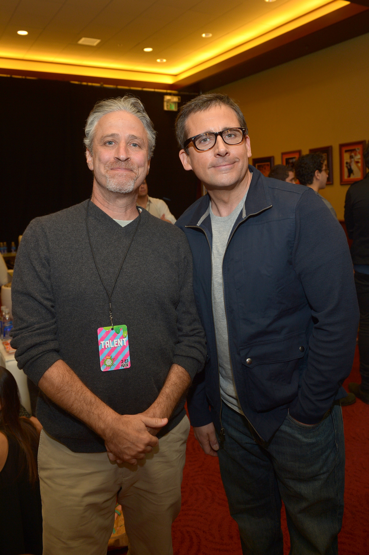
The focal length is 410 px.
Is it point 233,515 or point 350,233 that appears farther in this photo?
point 350,233

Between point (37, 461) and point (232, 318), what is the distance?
86 centimetres

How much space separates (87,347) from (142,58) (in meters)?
7.32

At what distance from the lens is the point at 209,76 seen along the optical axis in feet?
23.9

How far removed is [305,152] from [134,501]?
19.3 feet

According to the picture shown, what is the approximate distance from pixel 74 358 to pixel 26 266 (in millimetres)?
325

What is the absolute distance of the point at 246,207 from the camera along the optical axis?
1.37 metres

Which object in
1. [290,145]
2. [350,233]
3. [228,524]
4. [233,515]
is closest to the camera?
[233,515]

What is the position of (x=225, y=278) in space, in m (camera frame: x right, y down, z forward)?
(0.14, 0.00, 1.37)

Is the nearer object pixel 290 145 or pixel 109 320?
pixel 109 320

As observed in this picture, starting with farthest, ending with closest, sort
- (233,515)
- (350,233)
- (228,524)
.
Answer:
(350,233) > (228,524) > (233,515)

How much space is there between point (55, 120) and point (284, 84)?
4.22 meters

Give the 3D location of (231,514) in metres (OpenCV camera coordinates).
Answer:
(0.18, 0.92, 1.60)

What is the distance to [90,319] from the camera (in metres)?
1.31

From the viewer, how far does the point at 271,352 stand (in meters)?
1.31

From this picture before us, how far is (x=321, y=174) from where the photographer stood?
11.8 feet

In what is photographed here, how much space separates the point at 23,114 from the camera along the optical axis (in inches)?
294

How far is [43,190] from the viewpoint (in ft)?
25.9

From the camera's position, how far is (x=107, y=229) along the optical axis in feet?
4.70

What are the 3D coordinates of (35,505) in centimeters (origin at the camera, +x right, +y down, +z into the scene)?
(-59, 90, 164)

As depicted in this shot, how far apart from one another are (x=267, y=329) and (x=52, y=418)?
753mm

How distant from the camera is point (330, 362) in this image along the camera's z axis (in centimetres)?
123
